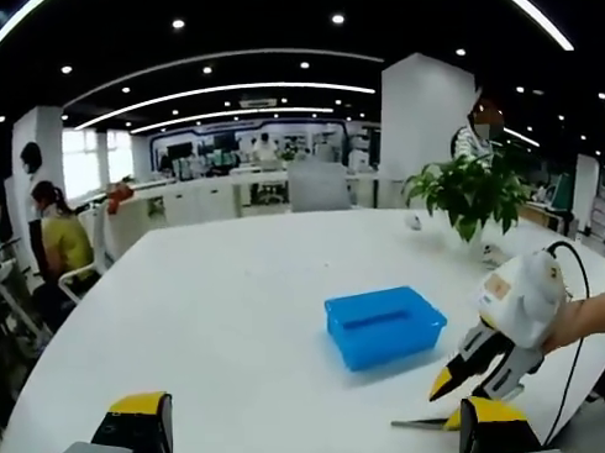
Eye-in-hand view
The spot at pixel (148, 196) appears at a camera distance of 244 centimeters.
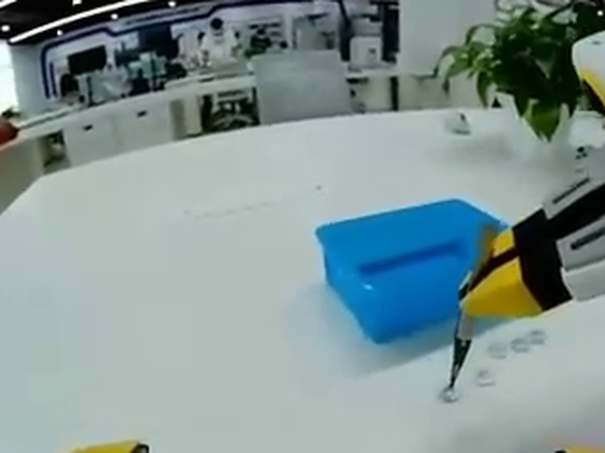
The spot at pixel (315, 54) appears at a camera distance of 177 centimeters.
